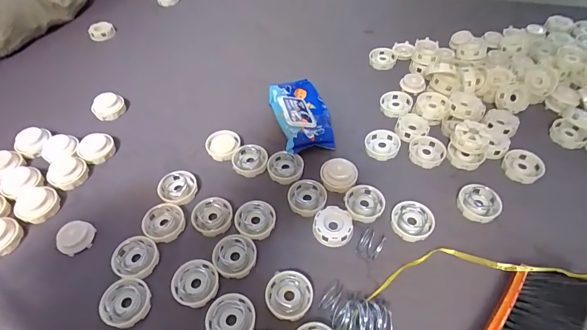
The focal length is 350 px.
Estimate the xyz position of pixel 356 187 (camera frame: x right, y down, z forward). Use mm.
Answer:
(102, 37, 569)

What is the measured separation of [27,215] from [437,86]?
0.76 meters

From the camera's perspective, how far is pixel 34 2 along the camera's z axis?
2.733 ft

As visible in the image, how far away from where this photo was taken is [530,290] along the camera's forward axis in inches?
17.24

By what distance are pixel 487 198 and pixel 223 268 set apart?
1.379 feet

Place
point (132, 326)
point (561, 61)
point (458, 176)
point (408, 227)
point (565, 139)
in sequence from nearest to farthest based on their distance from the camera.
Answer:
point (132, 326) → point (408, 227) → point (458, 176) → point (565, 139) → point (561, 61)

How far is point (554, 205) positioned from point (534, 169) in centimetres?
7.0

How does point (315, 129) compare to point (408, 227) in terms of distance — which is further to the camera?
point (315, 129)

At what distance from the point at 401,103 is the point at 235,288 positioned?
475mm

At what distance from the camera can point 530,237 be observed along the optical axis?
532 mm

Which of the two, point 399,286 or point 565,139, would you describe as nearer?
point 399,286

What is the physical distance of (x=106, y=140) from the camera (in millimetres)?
632

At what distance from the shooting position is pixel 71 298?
0.47 meters

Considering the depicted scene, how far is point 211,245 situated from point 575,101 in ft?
2.50

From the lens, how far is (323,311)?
46.3cm

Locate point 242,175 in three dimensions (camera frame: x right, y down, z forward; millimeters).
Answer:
(-87, 18, 600)

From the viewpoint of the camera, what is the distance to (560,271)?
0.45 m

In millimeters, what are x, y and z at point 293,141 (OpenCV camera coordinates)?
(0, -41, 611)

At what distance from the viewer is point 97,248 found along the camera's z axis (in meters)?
0.52

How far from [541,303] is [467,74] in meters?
0.46

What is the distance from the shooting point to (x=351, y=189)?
57.0cm

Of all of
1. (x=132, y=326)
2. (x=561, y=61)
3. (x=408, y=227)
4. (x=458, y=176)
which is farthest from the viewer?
(x=561, y=61)

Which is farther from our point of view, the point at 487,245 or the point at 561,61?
the point at 561,61
